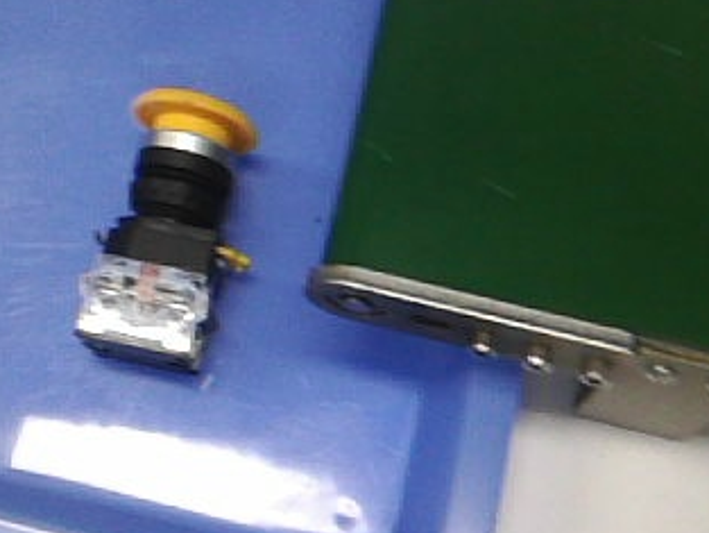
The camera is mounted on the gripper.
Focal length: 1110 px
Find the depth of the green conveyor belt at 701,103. 11.5 inches.
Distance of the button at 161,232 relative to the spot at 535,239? 4.1 inches.
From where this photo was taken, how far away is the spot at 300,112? 14.2 inches.
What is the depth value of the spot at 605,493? 12.8 inches.
